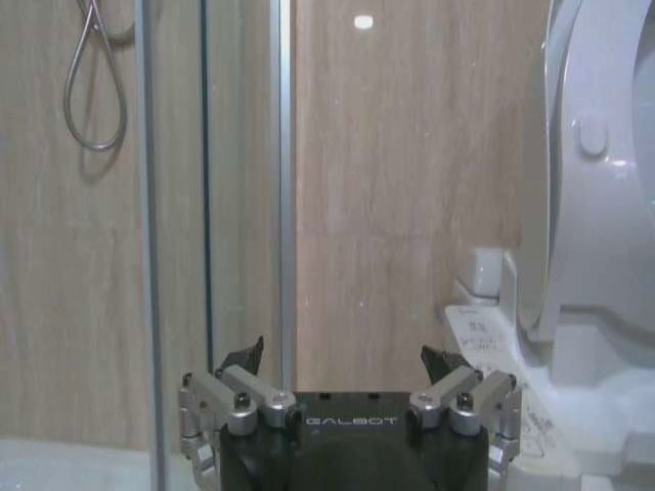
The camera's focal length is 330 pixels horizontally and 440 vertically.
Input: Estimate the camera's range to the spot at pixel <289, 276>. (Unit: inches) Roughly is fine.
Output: 29 in
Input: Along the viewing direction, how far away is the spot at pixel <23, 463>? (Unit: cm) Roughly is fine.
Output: 84 cm
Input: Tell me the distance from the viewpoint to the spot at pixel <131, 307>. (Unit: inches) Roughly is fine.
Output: 34 in
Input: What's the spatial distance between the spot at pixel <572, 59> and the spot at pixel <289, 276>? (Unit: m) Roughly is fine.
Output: 0.57 m
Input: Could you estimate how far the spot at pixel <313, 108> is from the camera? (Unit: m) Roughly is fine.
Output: 0.75 m
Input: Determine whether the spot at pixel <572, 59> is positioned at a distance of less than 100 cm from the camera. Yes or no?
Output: yes
